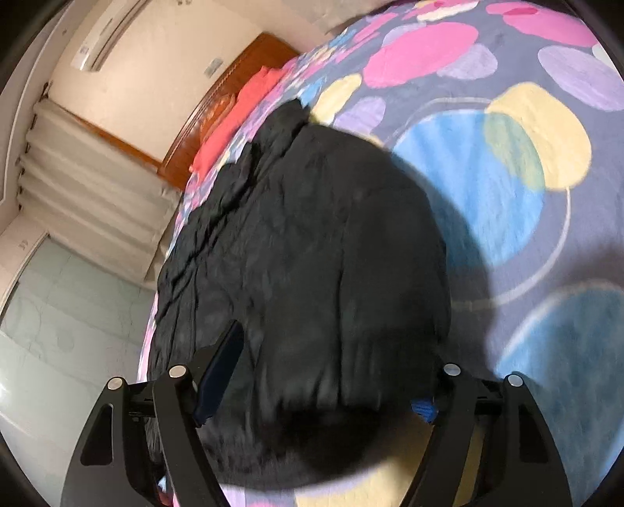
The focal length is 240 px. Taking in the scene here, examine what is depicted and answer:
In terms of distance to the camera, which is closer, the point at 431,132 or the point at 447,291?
the point at 447,291

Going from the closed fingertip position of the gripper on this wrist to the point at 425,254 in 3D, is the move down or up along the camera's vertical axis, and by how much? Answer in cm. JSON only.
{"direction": "up", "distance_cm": 3.9}

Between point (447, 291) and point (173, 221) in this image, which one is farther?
point (173, 221)

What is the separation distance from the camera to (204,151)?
1299 millimetres

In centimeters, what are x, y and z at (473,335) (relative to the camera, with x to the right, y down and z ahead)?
(6.1, 2.9, 7.5)

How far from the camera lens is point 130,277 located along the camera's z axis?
6.839ft

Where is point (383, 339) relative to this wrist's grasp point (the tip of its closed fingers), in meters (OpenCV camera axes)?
(0.021, -0.011, -0.057)

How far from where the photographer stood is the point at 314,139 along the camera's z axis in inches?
7.65

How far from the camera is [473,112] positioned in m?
0.102

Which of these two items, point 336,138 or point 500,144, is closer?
point 500,144

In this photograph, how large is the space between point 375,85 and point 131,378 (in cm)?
247.8

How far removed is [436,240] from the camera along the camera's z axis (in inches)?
3.43

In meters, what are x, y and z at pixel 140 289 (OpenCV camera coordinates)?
(-1.980, 0.321, 2.161)

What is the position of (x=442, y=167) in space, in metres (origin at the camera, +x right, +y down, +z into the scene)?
(0.071, -0.052, 0.112)

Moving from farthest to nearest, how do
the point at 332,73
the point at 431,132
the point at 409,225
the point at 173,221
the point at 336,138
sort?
the point at 173,221 → the point at 332,73 → the point at 336,138 → the point at 431,132 → the point at 409,225

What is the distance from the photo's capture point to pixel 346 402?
6.8cm

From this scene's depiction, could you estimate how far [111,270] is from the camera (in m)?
1.928

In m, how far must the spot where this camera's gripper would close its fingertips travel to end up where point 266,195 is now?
0.139

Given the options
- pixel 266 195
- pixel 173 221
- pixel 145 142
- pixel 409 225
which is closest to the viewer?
pixel 409 225

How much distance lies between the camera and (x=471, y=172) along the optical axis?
0.320 feet

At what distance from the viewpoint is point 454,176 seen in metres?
0.105

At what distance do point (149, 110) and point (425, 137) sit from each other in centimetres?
212.1

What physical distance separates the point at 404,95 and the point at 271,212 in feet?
0.512

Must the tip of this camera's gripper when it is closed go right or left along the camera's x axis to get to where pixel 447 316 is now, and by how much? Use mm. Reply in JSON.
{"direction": "right", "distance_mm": 47}

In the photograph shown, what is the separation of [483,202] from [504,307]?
5.0cm

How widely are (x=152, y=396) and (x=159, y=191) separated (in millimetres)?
2148

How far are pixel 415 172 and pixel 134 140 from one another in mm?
2220
